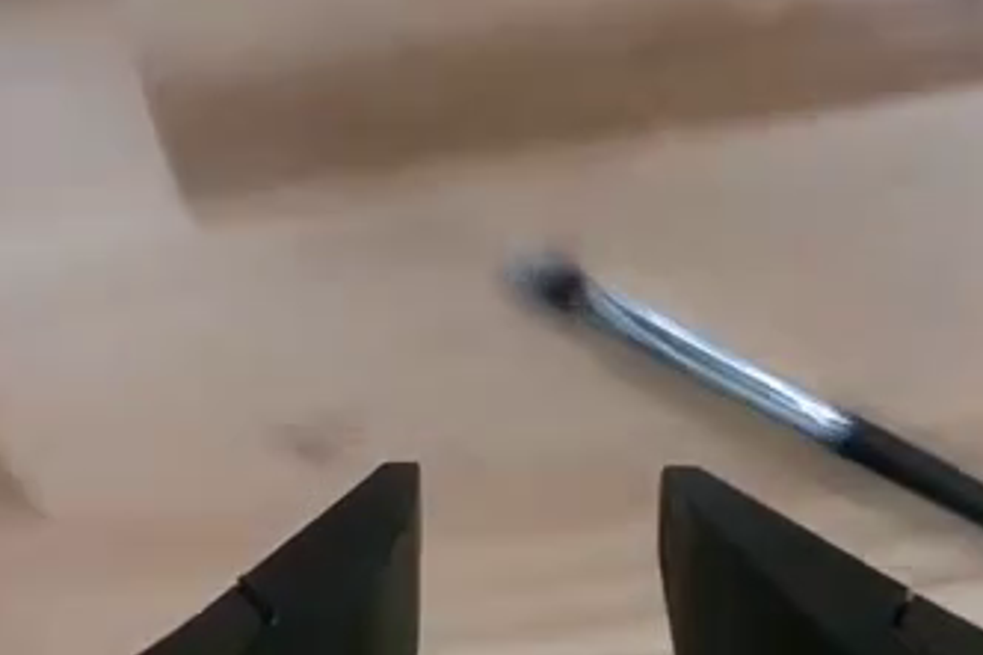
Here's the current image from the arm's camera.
Relative to the jaws, the side-to-side position of the single brush @ (x=883, y=449) is 2.2 in to the right.
The single brush @ (x=883, y=449) sits 5.7 in from the camera.
